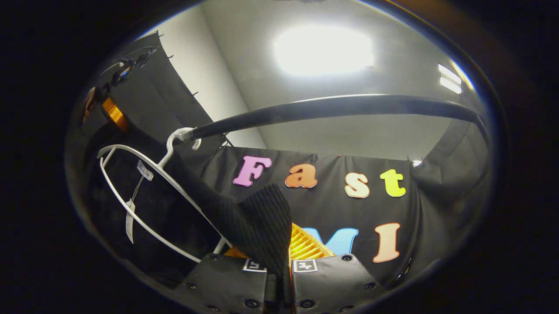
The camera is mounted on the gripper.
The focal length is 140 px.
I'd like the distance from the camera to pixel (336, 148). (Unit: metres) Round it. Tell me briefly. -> The depth is 2.4 m.
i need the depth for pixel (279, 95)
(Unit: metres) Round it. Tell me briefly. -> Roughly 1.8 m.
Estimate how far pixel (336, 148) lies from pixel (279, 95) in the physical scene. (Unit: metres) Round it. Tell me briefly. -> Around 1.5 m, point to point.
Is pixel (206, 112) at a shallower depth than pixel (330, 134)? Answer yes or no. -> Yes
